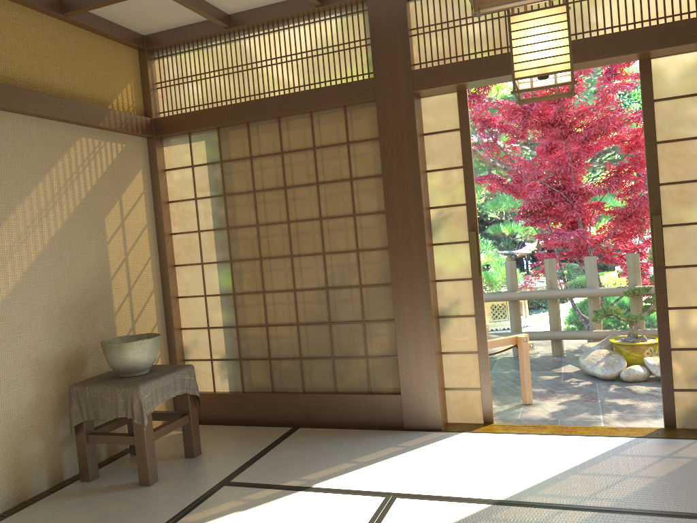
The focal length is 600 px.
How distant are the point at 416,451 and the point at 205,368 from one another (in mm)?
1886

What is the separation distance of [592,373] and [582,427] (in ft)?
5.40

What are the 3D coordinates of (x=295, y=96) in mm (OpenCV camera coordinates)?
(-372, -1148, 4197)

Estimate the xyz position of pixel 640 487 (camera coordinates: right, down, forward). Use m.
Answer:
(1.40, 1.08, 2.89)

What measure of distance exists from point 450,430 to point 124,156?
3.01 meters

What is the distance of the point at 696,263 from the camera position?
3587mm

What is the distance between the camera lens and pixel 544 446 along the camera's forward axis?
3.54 meters

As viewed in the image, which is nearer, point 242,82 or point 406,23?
point 406,23

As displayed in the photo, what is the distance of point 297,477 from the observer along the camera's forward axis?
3.41m

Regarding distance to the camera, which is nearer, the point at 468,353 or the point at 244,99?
the point at 468,353

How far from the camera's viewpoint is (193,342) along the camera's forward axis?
473 centimetres

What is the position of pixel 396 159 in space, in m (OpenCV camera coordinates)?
(0.32, -0.67, 3.97)

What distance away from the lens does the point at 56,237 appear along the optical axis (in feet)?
12.4

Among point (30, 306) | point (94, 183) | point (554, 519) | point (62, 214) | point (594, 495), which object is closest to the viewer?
point (554, 519)

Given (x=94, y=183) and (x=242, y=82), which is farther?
(x=242, y=82)

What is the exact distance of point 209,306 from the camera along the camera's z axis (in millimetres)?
4662

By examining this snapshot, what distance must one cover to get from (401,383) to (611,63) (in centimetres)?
239

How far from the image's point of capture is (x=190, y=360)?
4.75 metres

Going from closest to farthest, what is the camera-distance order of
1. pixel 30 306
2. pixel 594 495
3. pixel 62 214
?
pixel 594 495 → pixel 30 306 → pixel 62 214

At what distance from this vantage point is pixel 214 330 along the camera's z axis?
183 inches

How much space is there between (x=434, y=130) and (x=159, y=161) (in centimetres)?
212

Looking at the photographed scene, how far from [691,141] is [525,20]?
187 centimetres

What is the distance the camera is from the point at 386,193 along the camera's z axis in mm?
4010
